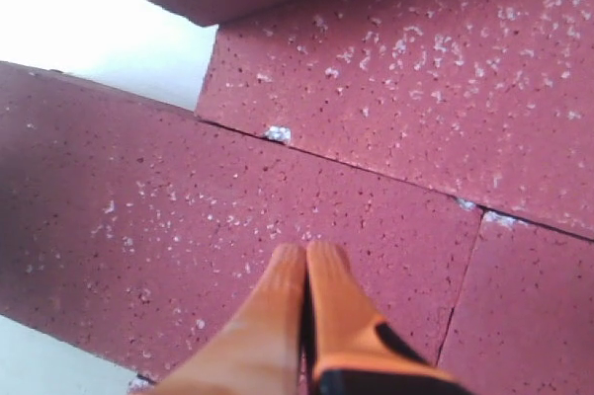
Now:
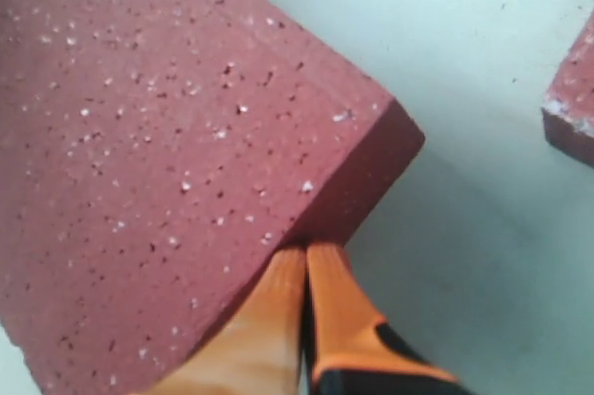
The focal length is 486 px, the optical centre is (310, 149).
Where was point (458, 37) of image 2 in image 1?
out of view
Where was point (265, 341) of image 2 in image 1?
on the gripper
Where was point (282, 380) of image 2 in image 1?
on the gripper
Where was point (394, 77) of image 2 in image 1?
out of view
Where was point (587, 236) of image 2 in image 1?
out of view
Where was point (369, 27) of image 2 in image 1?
out of view
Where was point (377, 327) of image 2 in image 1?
on the gripper
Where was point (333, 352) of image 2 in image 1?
on the gripper
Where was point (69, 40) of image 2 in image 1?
out of view
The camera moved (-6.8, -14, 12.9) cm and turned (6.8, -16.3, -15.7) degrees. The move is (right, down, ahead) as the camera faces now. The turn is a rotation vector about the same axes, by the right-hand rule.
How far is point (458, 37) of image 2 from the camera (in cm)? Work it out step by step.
In image 1: out of view, so can't triangulate
Depth ≈ 19.4 cm
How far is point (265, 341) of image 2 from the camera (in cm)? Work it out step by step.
In image 1: it moves with the camera, so can't triangulate
Depth ≈ 7.5 cm
